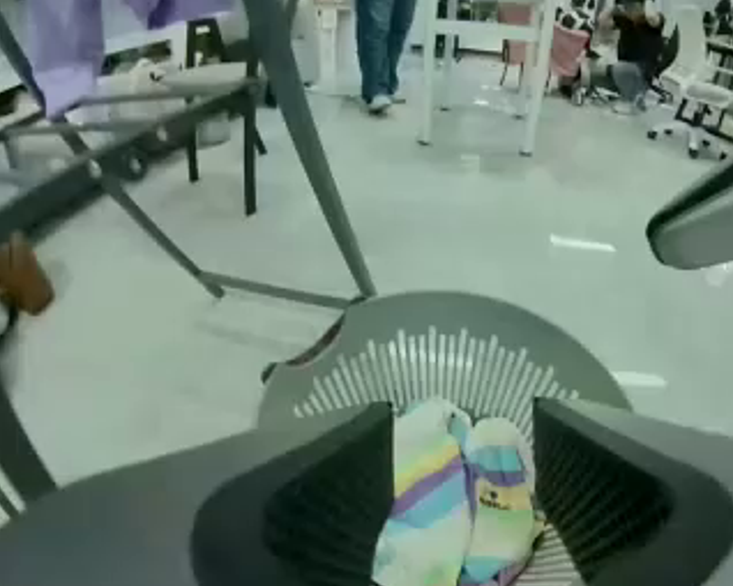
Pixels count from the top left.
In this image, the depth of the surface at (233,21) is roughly 110.2 centimetres.
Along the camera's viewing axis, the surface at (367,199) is 118.0 centimetres out.
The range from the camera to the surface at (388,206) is 113.8 centimetres.
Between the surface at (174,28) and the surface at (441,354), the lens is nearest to the surface at (441,354).
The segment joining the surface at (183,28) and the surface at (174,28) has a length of 6.5 centimetres.
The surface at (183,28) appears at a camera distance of 138.1 centimetres.
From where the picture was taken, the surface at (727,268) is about 74.1 centimetres away.
